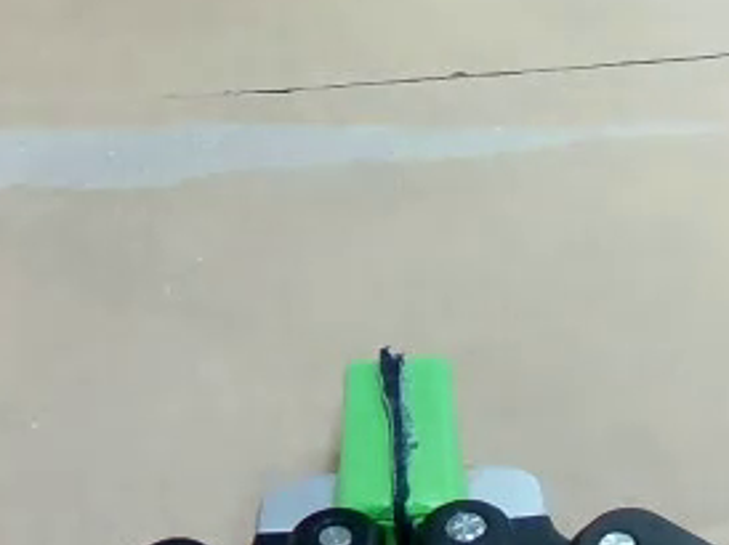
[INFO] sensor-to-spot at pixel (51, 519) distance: 151 mm
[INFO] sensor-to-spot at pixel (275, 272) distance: 187 mm
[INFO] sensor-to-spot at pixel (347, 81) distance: 225 mm
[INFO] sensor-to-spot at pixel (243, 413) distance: 168 mm
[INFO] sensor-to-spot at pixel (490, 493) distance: 123 mm
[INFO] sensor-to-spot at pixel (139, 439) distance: 162 mm
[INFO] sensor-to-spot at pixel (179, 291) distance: 182 mm
